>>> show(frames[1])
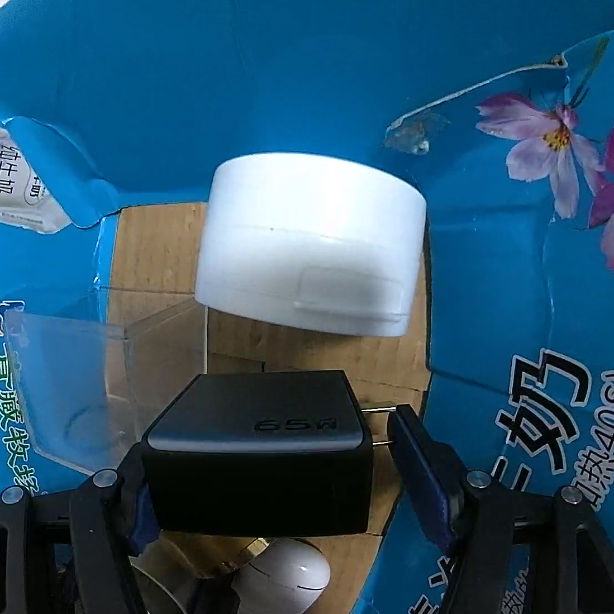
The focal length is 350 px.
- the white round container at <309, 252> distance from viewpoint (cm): 7.1
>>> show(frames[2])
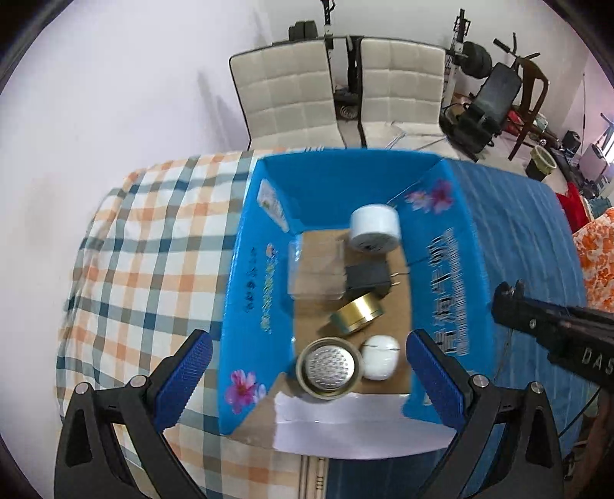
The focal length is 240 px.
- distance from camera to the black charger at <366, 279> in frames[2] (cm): 26.5
